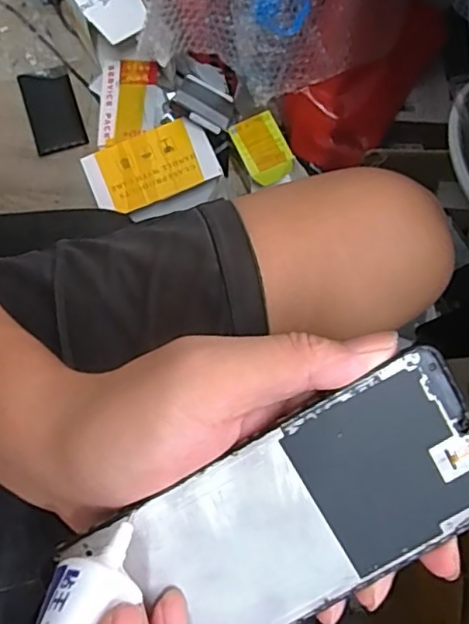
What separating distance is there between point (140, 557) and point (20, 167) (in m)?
0.937

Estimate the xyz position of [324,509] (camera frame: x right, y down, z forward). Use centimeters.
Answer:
(3.3, 7.2, 21.4)

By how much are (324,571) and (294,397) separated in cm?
6.8

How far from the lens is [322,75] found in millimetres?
795

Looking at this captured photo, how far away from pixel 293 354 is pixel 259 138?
796 millimetres

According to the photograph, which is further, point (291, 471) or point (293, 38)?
point (293, 38)

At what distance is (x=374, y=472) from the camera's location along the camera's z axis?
0.702ft

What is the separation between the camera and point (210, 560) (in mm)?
214

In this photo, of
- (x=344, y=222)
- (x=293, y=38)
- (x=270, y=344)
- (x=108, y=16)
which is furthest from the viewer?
(x=108, y=16)

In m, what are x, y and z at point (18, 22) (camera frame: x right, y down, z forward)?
(-0.396, -0.530, 1.077)

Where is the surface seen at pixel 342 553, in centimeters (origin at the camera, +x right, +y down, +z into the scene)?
(4.0, 9.0, 21.8)

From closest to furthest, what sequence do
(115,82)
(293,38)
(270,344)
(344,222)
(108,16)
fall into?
(270,344) < (344,222) < (293,38) < (108,16) < (115,82)

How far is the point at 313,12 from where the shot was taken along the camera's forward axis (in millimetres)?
744

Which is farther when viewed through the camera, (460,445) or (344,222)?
(344,222)

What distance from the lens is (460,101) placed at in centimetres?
75.0

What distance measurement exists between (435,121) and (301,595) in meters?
0.876

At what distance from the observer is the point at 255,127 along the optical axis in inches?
36.91

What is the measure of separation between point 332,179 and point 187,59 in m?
0.702

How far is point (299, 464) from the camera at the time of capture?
0.210 metres

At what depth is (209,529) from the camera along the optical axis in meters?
0.212

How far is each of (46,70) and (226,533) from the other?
1.034 m

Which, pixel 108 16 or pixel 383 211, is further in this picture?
pixel 108 16

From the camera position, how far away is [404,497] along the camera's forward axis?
0.217 meters
